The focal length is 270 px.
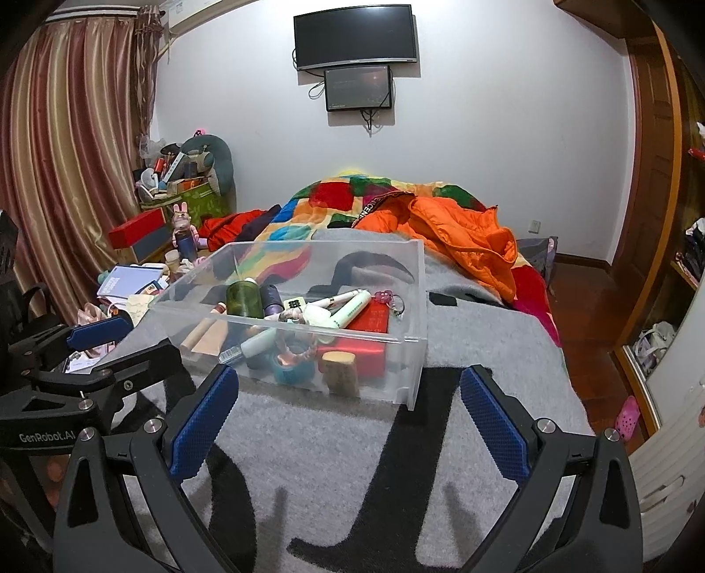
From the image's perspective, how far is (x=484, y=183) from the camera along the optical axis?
59.79 inches

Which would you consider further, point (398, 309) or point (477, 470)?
point (398, 309)

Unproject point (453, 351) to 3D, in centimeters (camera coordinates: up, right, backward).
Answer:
(-5.5, 9.9, -23.6)

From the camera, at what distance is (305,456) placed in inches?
6.54

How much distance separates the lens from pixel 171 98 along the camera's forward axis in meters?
1.425

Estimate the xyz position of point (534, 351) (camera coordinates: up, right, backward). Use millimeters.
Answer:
(-62, 199, -235)

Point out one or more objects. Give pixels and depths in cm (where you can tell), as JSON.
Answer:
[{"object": "red flat box", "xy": [372, 326]}, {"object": "small wooden block", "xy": [339, 373], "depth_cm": 19.6}, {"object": "orange padded jacket", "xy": [458, 234], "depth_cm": 48.2}, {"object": "teal tape roll", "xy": [291, 368], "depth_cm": 20.8}]

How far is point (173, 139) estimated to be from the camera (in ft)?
5.365

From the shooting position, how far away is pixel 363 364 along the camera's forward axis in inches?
7.23

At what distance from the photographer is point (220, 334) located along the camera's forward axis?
0.206m

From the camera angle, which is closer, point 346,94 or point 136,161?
point 346,94

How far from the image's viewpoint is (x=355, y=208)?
0.857 meters

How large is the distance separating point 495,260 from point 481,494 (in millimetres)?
423

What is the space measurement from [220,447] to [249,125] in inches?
77.74

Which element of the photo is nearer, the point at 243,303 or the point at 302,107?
the point at 243,303

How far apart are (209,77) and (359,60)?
1120mm

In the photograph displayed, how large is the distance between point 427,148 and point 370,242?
60.06 inches

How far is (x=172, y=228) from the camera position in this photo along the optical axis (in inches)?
46.39
